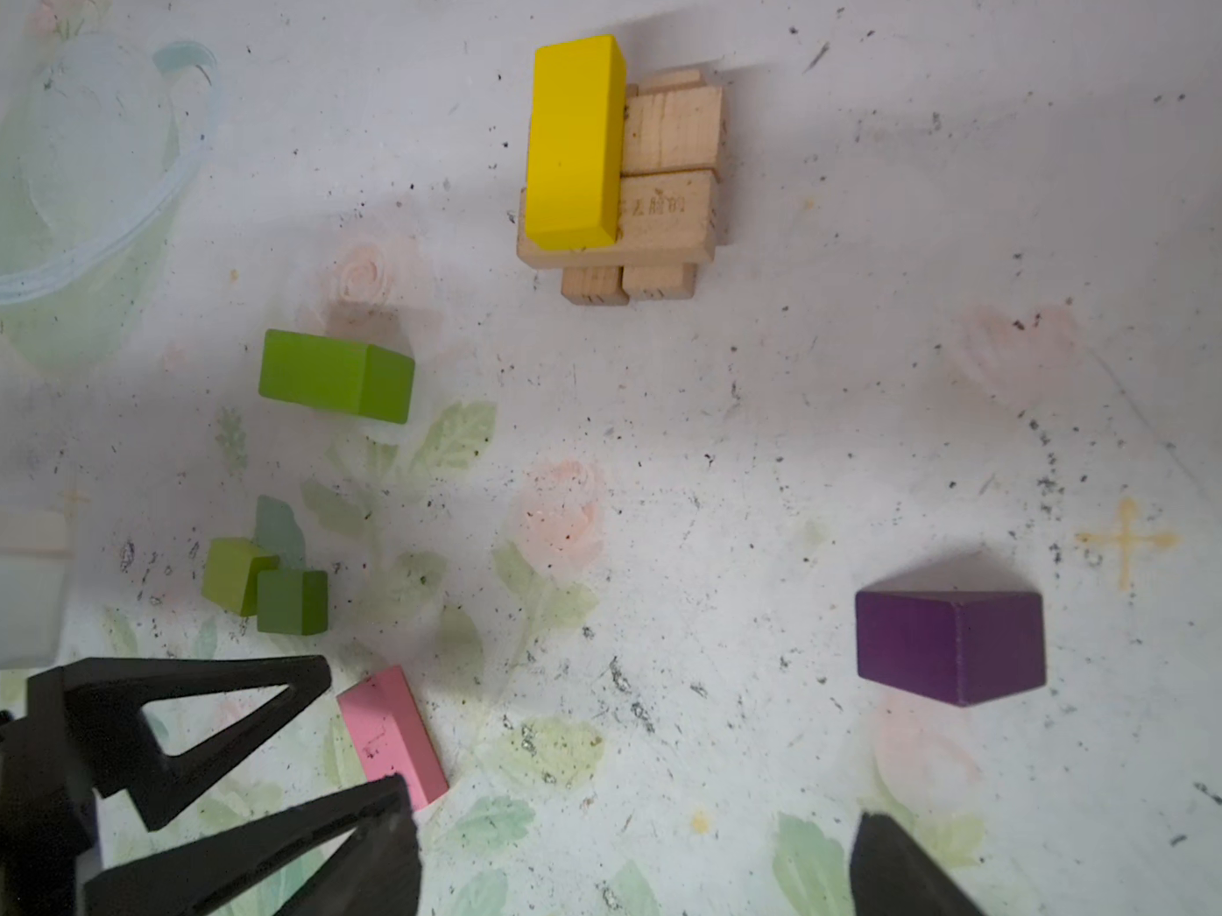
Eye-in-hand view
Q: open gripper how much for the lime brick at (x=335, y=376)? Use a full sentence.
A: Measured across, the lime brick at (x=335, y=376) comes to 2.9 cm.
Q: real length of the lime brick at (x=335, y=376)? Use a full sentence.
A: In real life, the lime brick at (x=335, y=376) is about 6.7 cm long.
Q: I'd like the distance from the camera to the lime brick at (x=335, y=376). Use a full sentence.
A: The lime brick at (x=335, y=376) is at a depth of 25.4 cm.
